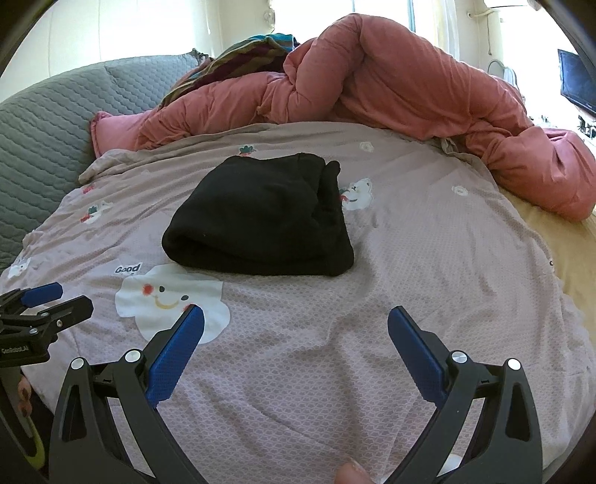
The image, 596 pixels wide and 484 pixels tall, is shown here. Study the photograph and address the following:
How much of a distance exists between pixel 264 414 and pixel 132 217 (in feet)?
1.360

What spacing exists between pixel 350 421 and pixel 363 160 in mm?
442

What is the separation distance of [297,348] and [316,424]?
5.9 centimetres

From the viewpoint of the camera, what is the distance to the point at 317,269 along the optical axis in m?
0.219

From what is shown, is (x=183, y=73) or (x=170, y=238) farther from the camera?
(x=183, y=73)

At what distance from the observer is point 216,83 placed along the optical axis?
56.9 cm

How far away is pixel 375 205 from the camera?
0.314 m

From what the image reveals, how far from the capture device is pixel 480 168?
0.380 metres

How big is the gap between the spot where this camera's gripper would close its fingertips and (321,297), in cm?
7.0

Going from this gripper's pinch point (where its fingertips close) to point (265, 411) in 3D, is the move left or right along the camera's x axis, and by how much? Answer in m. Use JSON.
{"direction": "left", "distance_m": 0.021}

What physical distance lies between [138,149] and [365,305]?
838 millimetres

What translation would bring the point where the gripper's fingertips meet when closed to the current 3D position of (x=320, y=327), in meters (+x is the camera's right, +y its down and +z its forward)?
(0.018, 0.028, 0.042)

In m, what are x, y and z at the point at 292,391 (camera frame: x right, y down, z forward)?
(-0.002, 0.099, 0.132)

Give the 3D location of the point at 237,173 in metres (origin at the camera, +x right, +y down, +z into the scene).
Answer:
(-0.079, -0.096, 0.291)

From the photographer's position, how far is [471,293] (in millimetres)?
175

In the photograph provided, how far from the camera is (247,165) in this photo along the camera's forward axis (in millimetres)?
338

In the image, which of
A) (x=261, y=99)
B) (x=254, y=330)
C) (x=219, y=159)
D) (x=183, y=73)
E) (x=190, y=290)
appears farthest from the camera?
(x=183, y=73)

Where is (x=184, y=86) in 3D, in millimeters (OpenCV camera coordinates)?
(-390, -553, 587)

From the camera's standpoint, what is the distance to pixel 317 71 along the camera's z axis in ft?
1.521

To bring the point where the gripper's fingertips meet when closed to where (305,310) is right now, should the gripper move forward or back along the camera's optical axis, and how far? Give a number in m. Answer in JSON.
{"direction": "forward", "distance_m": 0.056}

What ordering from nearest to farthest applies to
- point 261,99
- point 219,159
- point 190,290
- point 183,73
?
point 190,290 → point 219,159 → point 261,99 → point 183,73

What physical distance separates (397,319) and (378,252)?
139 mm

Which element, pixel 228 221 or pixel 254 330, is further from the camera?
pixel 228 221

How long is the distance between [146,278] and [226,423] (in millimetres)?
186

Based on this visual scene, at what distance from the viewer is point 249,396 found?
12.9 centimetres

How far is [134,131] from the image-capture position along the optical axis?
64.6 centimetres
